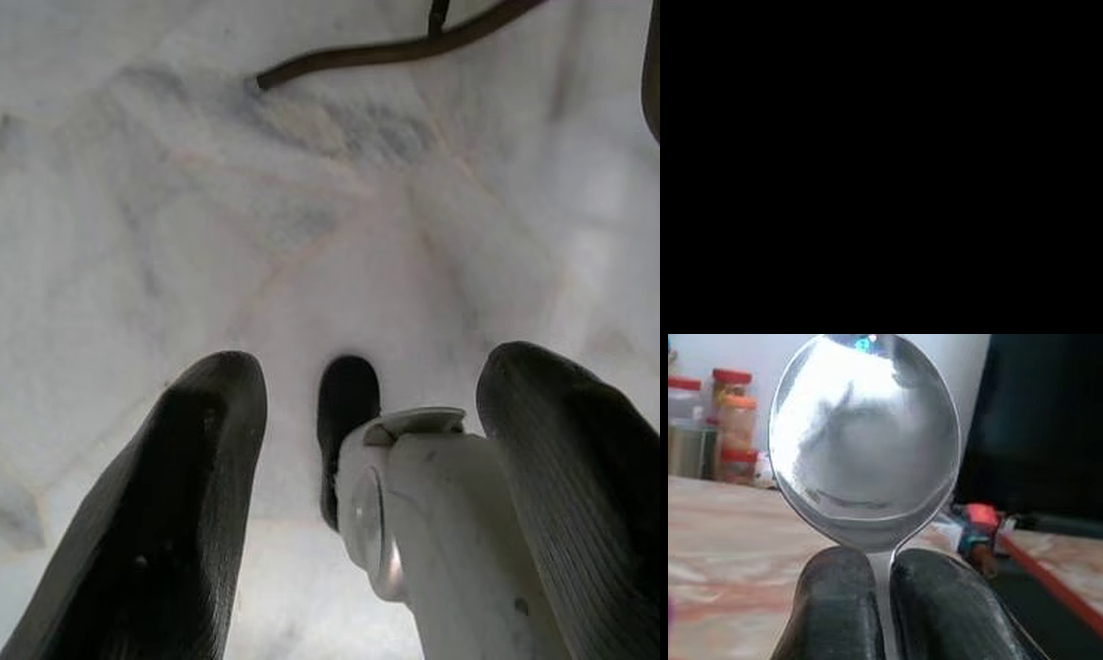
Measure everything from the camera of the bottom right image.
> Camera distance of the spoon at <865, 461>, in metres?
Roughly 0.12 metres from the viewpoint.
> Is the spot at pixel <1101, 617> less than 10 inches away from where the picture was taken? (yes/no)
no
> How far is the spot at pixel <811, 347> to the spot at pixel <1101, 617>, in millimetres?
Somewhere around 542 millimetres.
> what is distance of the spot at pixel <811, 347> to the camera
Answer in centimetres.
The camera is 13 centimetres from the spot at pixel <811, 347>.
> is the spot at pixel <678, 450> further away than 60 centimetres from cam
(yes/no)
yes
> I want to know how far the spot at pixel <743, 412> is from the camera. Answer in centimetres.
134 centimetres from the camera.
